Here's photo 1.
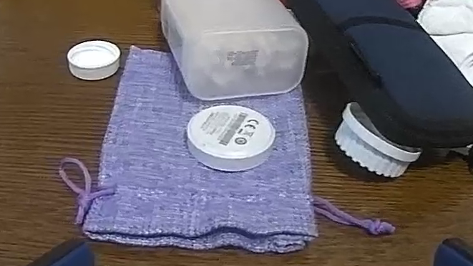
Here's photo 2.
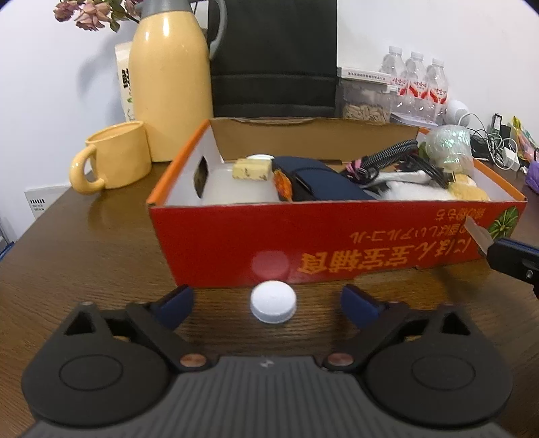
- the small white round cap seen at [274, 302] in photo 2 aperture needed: 0.030m
